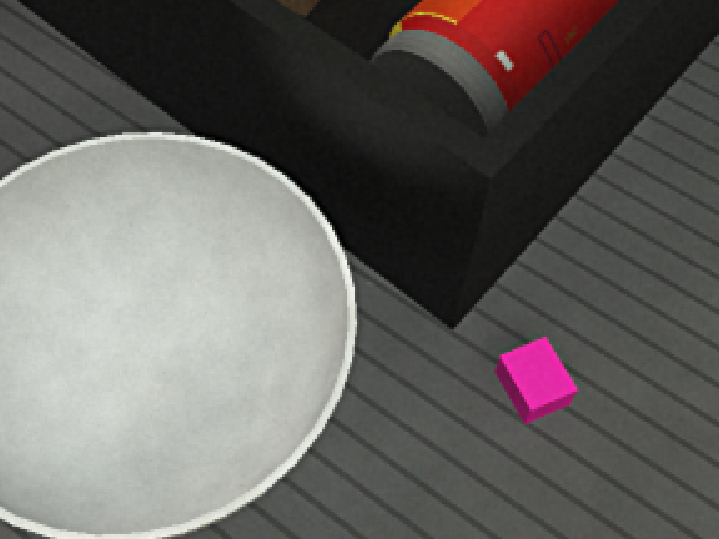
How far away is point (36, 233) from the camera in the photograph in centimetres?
44.7

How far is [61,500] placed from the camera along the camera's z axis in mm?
402

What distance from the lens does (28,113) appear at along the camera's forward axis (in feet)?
1.695

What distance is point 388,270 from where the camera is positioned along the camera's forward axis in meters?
0.470

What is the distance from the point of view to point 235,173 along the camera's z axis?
44.5cm

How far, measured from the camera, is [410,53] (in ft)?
1.475

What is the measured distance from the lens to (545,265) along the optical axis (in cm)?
48.5

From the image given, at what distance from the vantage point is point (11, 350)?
1.441 feet
